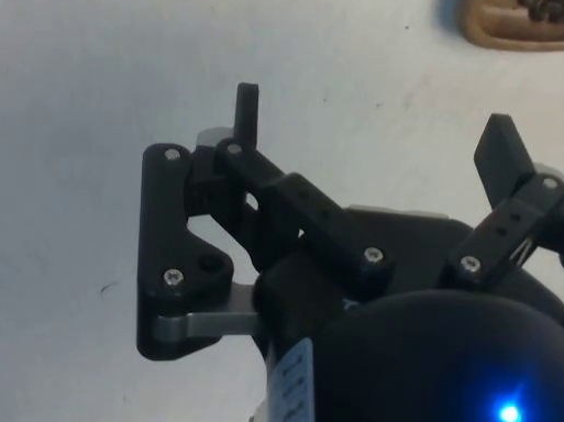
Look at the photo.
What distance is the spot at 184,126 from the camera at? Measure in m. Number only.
0.396
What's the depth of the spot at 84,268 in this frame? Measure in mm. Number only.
459
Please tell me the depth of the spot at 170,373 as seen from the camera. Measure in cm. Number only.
53.2
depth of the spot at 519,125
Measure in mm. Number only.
410
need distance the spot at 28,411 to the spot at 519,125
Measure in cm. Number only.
43.8
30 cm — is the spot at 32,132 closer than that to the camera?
nope
